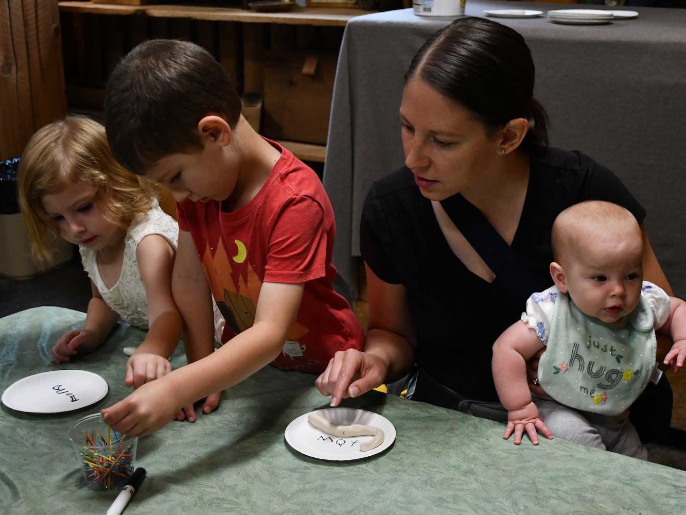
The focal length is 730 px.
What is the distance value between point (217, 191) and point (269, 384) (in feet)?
1.15

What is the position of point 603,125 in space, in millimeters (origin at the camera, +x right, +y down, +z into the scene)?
(710, -359, 1985)

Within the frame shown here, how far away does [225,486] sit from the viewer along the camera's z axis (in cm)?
100

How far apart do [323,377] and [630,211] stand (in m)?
0.63

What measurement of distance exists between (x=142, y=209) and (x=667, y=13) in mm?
1952

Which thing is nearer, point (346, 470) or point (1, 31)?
point (346, 470)

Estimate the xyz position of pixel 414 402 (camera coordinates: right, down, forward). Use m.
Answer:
(0.12, 0.24, 1.22)

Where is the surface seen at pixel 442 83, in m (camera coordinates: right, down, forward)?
(0.16, -0.28, 1.16)

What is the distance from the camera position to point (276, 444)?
3.62ft

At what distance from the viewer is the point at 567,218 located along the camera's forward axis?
122cm

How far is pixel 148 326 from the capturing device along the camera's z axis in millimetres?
1704

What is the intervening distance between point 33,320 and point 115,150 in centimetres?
62

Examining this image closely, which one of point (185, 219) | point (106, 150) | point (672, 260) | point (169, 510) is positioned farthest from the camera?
point (672, 260)

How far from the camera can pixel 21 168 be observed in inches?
63.3

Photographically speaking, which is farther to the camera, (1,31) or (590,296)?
(1,31)

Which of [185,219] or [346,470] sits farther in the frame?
[185,219]

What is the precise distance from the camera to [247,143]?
1264 mm

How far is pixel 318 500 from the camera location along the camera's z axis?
0.96m

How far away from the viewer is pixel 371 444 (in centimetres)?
107

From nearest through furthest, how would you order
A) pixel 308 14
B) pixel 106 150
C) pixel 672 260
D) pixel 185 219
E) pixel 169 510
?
pixel 169 510 < pixel 185 219 < pixel 106 150 < pixel 672 260 < pixel 308 14

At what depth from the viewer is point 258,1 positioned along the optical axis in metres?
3.35

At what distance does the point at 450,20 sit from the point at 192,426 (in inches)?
60.4

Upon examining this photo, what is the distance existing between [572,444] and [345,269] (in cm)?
139
